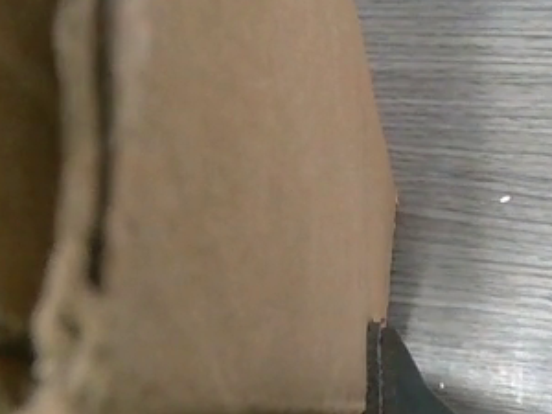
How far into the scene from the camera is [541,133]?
0.185m

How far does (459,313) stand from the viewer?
0.200 m

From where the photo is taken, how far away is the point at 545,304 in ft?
0.625

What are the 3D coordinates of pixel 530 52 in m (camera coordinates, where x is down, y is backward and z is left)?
(-0.040, -0.184, -0.066)

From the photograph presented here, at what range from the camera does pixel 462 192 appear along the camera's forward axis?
0.641 ft

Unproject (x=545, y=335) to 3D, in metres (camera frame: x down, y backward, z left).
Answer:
(0.036, -0.192, -0.075)

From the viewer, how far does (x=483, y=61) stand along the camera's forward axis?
18.9cm

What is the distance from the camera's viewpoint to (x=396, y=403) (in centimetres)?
9.7

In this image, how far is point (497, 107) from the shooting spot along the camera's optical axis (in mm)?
189

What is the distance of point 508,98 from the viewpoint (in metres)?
0.187

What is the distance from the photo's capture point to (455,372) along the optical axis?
0.203 m

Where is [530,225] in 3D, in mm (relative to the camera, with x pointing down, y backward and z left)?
(5, -189, -69)
